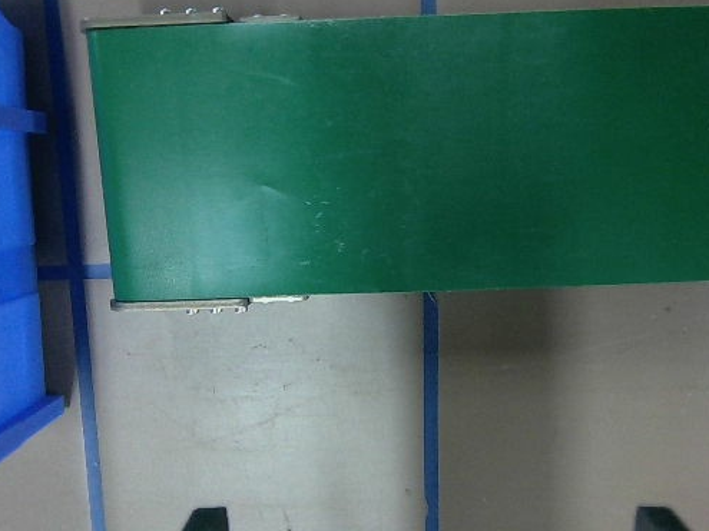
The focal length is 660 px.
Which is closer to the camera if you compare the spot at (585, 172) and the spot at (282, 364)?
the spot at (585, 172)
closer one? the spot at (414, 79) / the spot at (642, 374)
the spot at (414, 79)
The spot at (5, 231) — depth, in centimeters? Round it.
approximately 40 centimetres
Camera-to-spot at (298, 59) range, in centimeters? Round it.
approximately 36 centimetres
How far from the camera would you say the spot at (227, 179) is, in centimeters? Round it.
approximately 37 centimetres
